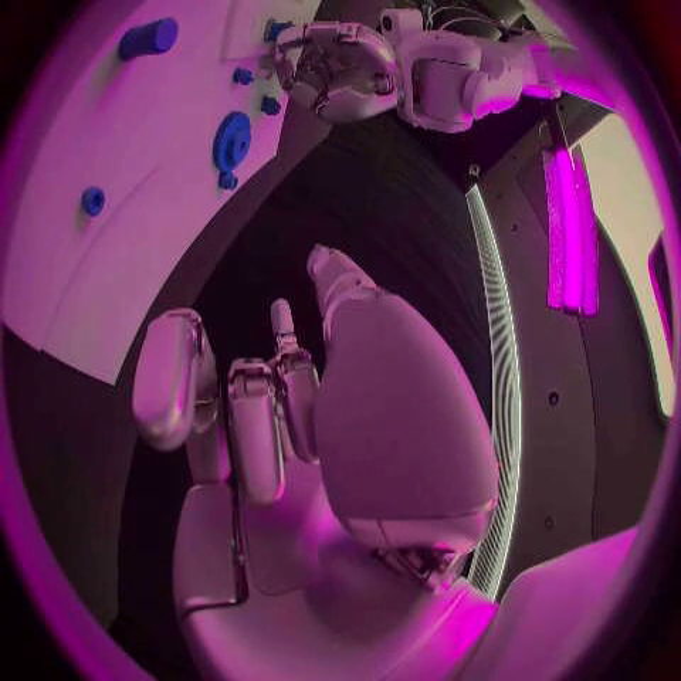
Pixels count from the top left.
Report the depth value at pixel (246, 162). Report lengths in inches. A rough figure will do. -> approximately 9in
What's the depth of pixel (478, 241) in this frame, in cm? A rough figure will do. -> approximately 158cm
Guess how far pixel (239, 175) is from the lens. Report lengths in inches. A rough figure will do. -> approximately 9in
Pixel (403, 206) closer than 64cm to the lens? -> no
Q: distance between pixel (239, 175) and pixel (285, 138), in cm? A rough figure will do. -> approximately 15cm
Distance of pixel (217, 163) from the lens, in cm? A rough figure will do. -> approximately 16cm
